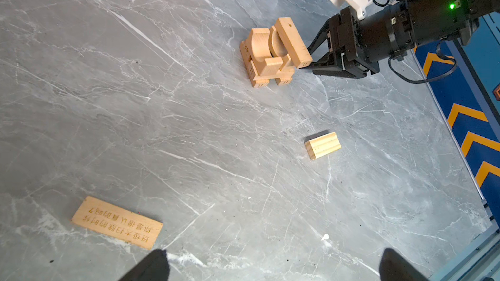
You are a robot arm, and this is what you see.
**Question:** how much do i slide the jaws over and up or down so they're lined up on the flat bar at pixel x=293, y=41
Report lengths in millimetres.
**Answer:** right 31 mm, then up 57 mm

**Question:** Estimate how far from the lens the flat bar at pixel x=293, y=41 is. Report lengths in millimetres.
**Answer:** 323 mm

